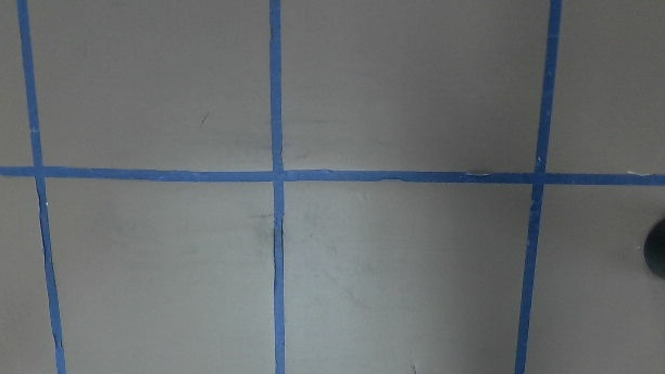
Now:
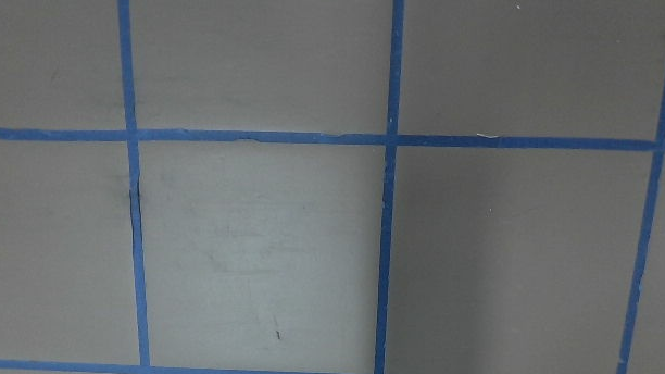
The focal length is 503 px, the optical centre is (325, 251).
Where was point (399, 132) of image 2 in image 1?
[547, 170]
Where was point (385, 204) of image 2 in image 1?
[529, 242]
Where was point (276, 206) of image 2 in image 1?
[418, 243]
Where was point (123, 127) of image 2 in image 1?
[270, 168]
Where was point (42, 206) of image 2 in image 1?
[188, 244]
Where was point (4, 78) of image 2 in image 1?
[156, 122]
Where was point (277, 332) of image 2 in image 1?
[413, 367]
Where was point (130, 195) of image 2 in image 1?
[274, 233]
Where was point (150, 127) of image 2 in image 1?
[296, 168]
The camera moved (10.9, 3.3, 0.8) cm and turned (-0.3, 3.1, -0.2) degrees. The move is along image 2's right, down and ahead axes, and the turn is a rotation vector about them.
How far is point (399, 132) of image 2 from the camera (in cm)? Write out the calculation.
Same point in image 1: (547, 170)
Lens distortion: small
Corrected for the turn = (547, 170) rotated by (0.3, -3.1, 0.2) degrees = (516, 170)
Parallax in x = 516 − 399 = 117 px
Pixels from centre = 516 − 325 = 191 px
Depth = (focal length × move right − pixels from centre × move ahead) / parallax = (503 × 10.9 − 191 × 0.8) / 117 = (5482.7 − 152.8) / 117 = 5329.9 / 117 = 45.6 cm
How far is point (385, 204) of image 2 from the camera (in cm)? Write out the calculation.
Same point in image 1: (529, 242)
Lens distortion: small
Corrected for the turn = (529, 242) rotated by (0.3, -3.1, 0.2) degrees = (498, 240)
Parallax in x = 498 − 385 = 113 px
Pixels from centre = 498 − 325 = 173 px
Depth = (focal length × move right − pixels from centre × move ahead) / parallax = (503 × 10.9 − 173 × 0.8) / 113 = (5482.7 − 138.4) / 113 = 5344.3 / 113 = 47.3 cm
